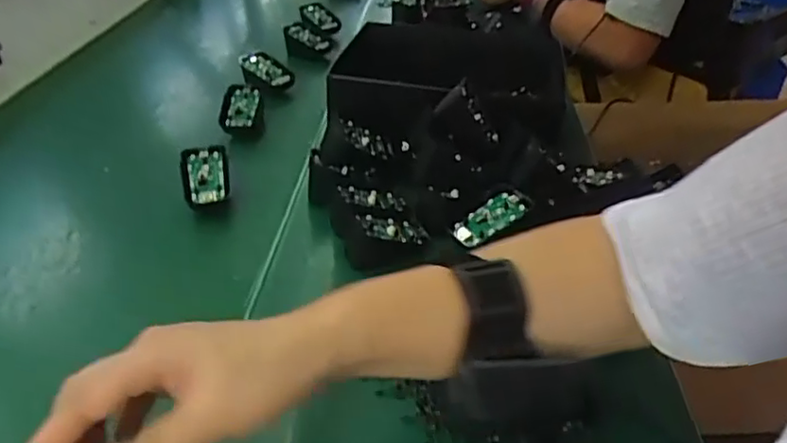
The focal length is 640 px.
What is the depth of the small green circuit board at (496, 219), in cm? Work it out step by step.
Endpoints: (457, 241), (524, 195)
Physical size ≈ 6.8 cm
Size in the image = √((524 − 457)² + (241 − 195)²) = 81 px
Distance from the camera = focal length × physical size ÷ size in the image = 640 × 6.8 ÷ 81 = 53.7 cm
